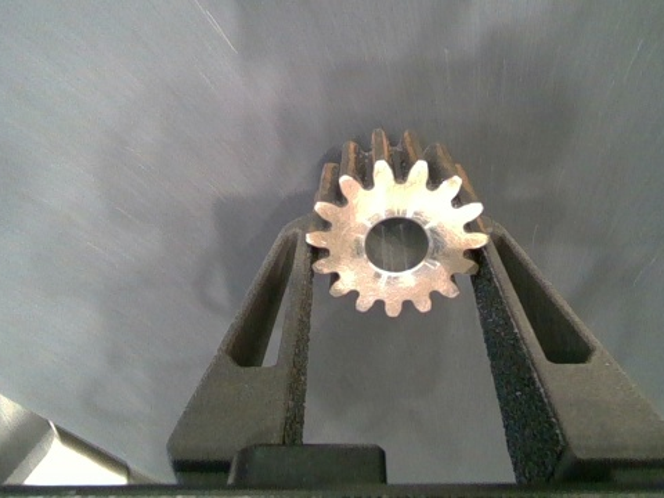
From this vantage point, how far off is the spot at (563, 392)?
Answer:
2.7 inches
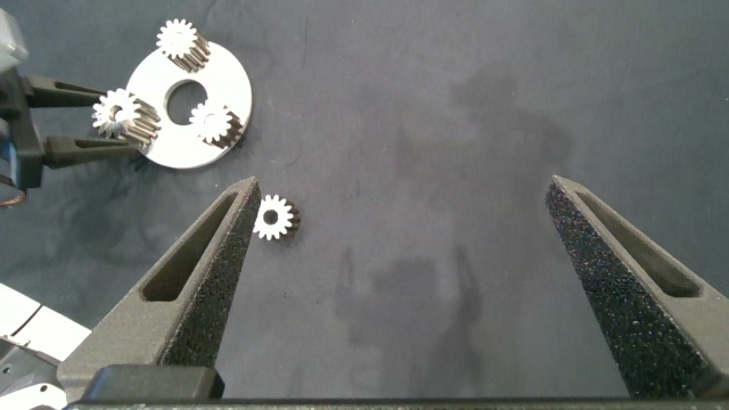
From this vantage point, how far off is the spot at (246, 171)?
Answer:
14.8 inches
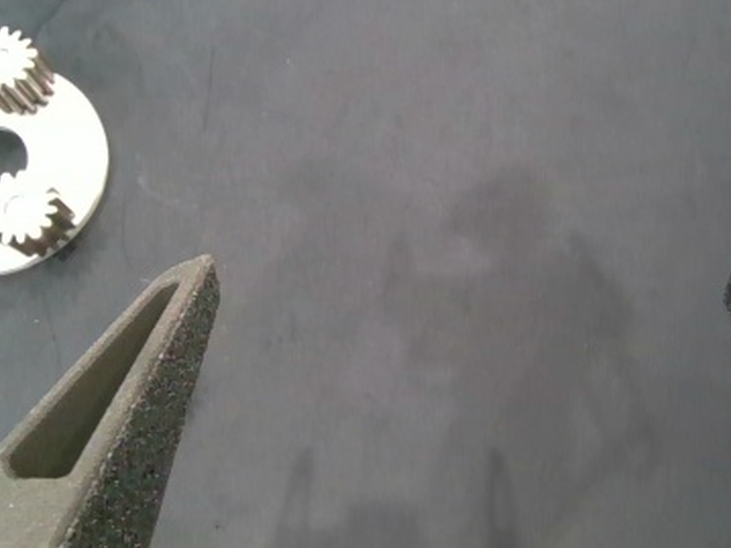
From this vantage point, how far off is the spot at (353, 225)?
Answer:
16.0 inches
